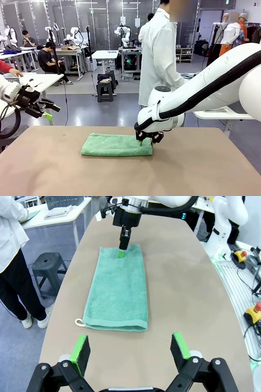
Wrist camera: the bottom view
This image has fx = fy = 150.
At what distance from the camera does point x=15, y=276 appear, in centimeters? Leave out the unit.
72.0
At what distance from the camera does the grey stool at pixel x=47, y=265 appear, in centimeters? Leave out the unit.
120.4
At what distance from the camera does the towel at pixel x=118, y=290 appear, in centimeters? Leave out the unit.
45.3
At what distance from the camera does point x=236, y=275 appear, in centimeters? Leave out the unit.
77.4
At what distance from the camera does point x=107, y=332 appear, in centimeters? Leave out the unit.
36.8
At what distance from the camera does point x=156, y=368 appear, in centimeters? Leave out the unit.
31.6
